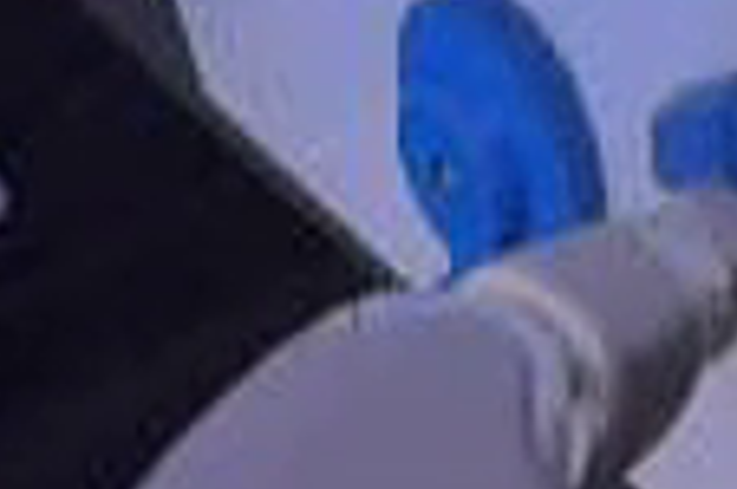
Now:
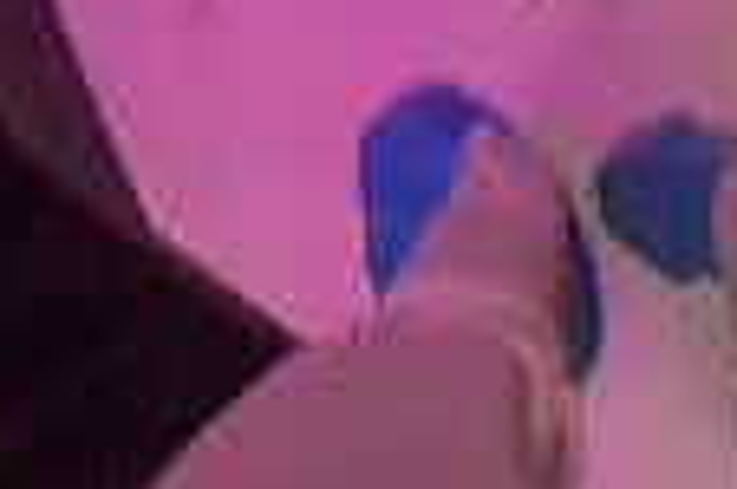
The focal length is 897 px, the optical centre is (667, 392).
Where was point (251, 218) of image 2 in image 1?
[299, 88]
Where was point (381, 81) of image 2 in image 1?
out of view
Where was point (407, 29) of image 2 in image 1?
out of view
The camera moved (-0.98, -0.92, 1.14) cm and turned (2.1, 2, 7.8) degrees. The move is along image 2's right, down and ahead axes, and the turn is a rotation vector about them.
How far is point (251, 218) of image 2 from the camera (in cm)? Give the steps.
Same point in image 1: (299, 88)
Lens distortion: too large to triangulate
Estimated depth ≈ 27.5 cm
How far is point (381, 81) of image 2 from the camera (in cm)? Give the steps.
Same point in image 1: out of view, so can't triangulate
Estimated depth ≈ 18.5 cm
